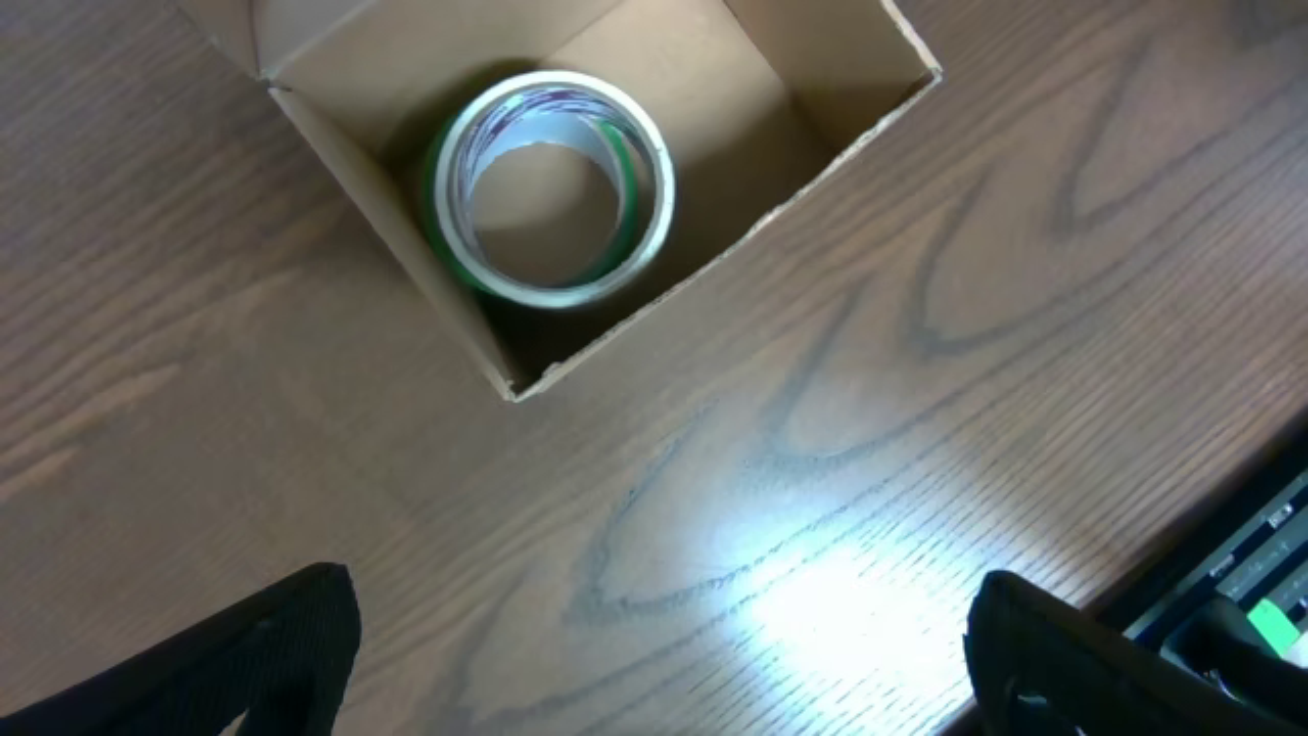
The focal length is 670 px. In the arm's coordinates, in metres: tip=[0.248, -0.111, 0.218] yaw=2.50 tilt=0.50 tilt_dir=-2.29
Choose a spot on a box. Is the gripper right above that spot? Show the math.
Box: pixel (769, 80)
Going straight down, the gripper lands at: (635, 456)
Gap right in the image: about 0.066 m
Gap up in the image: about 0.186 m
Image right, in the arm's axes = (cos(yaw), sin(yaw)) = (cos(2.50), sin(2.50)) = (-0.801, 0.598)
Image up, in the arm's axes = (-sin(yaw), cos(yaw)) = (-0.598, -0.801)
Move = gap right * image right + gap up * image up = 0.066 * (-0.801, 0.598) + 0.186 * (-0.598, -0.801) = (-0.164, -0.110) m
New position = tip + move = (0.248, -0.111) + (-0.164, -0.110) = (0.084, -0.221) m
Length of the move = sqrt((-0.164)^2 + (-0.110)^2) = 0.197 m
Lined up (within 0.02 m)? 0.197 >= 0.02, so no
